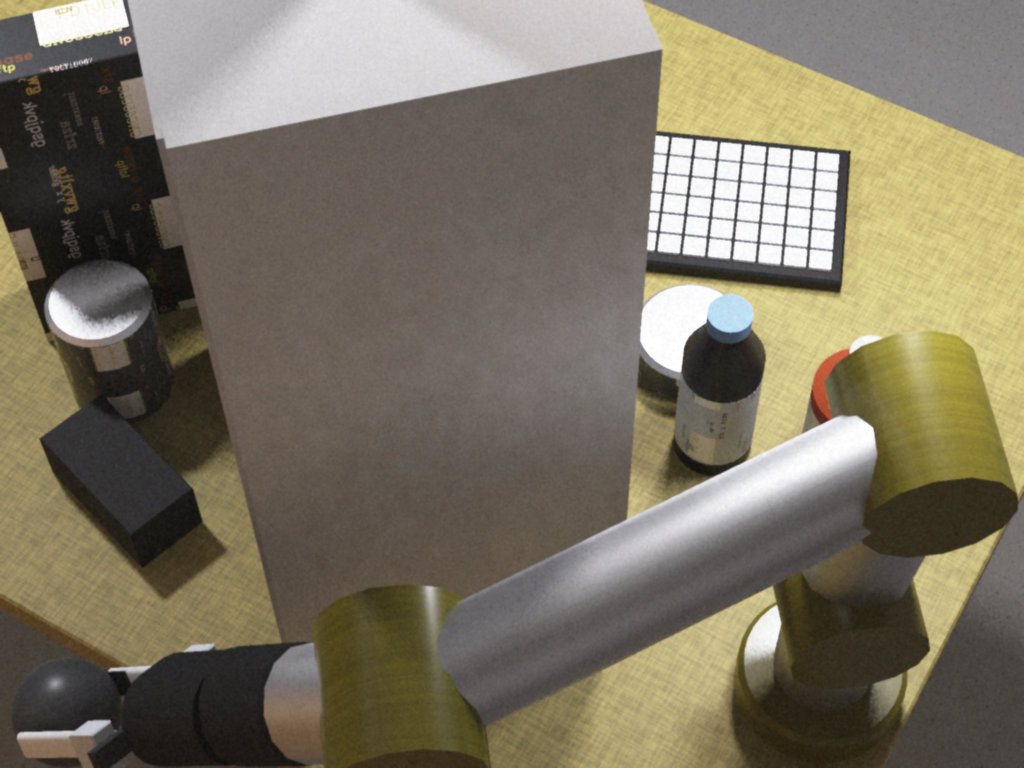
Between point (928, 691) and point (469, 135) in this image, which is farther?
point (928, 691)

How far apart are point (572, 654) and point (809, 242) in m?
0.586

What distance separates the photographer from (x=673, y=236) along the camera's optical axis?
1524mm

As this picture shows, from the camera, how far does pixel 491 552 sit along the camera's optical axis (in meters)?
1.250

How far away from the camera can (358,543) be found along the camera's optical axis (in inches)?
47.16

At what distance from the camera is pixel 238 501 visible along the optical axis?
1423 millimetres

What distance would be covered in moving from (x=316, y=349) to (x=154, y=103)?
0.184 m

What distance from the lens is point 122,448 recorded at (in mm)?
1391

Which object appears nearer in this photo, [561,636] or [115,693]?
[561,636]

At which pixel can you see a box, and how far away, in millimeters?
(121, 480), 1377 millimeters

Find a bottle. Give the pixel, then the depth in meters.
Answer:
[719,389], 1.335 meters

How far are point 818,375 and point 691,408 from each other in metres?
0.089

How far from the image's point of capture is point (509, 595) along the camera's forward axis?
1.036m

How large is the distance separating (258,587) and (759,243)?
0.460m

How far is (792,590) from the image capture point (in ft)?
3.927

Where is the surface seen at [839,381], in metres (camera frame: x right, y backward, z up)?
(0.177, -1.083, 0.001)

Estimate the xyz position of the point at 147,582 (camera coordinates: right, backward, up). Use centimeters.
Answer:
(-25.2, -138.9, -13.7)

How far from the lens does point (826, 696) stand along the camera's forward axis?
1274 mm

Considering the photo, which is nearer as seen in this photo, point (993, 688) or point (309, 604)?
point (309, 604)
